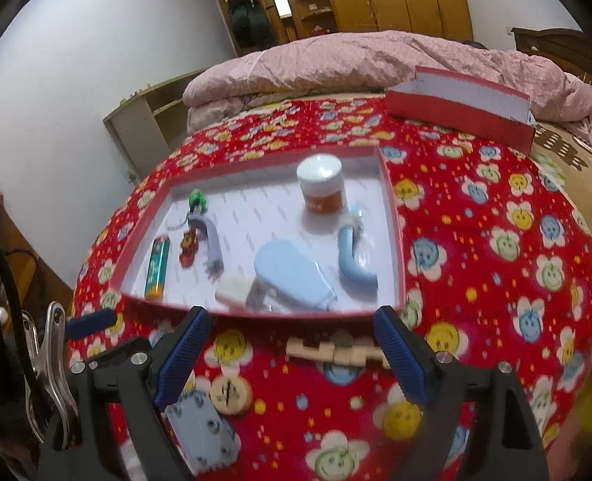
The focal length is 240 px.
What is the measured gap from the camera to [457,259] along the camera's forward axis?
0.164 m

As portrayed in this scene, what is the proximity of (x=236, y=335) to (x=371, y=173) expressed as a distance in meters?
0.208

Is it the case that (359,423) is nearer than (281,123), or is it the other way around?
(359,423)

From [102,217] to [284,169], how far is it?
4.787 ft

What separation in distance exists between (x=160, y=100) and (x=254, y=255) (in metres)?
1.576

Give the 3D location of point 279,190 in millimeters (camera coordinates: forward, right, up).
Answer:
(265, -18, 56)

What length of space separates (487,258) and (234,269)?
0.740 ft

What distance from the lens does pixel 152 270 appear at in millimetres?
224

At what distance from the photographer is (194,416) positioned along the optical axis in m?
0.134

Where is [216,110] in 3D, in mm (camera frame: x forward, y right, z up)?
(738, -282, 469)

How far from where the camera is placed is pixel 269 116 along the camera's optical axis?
19.95 inches

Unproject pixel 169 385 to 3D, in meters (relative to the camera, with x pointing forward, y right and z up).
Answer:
(0.063, -0.044, -0.050)

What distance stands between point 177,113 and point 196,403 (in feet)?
5.787

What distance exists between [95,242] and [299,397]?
44.6 cm

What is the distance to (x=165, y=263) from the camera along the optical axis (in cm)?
23.6

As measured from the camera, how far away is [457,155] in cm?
23.3

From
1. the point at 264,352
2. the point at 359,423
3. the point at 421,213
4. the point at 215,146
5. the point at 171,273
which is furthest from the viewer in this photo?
the point at 215,146

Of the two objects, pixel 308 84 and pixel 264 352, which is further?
pixel 308 84

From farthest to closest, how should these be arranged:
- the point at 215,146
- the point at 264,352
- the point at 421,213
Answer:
1. the point at 215,146
2. the point at 421,213
3. the point at 264,352

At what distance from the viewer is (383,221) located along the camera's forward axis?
20.7 cm

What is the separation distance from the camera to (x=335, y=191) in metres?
0.204

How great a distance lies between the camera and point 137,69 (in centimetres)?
115.2

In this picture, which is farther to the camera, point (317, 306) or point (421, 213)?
point (421, 213)
